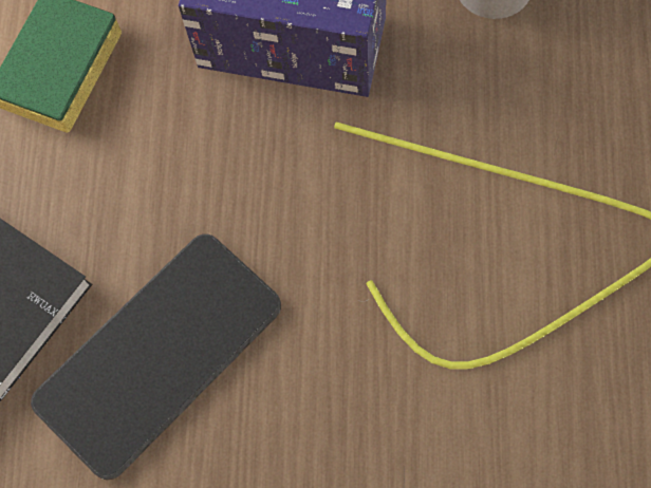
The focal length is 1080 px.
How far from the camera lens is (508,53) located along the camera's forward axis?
76.8 cm

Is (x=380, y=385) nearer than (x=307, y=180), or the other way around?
(x=380, y=385)

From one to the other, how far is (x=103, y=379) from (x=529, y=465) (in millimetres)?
276

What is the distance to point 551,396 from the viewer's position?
686 mm

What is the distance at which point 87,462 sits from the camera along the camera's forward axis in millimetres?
678

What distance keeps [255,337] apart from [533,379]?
0.595ft

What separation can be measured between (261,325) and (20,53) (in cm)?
25.6

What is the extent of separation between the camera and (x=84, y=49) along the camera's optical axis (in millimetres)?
754

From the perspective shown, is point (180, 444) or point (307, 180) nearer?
point (180, 444)

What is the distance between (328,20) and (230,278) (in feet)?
0.58

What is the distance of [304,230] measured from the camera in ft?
2.40

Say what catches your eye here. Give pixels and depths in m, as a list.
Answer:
- sponge (55, 60): 0.752 m
- phone (155, 356): 0.698 m

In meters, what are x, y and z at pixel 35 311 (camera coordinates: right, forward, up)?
(-0.186, 0.701, -0.043)

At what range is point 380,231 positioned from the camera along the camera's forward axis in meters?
0.73

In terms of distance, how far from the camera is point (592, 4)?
77.8 cm

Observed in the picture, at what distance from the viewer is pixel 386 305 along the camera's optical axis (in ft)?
2.32

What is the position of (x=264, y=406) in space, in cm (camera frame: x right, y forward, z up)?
(-3.9, 69.3, -10.4)
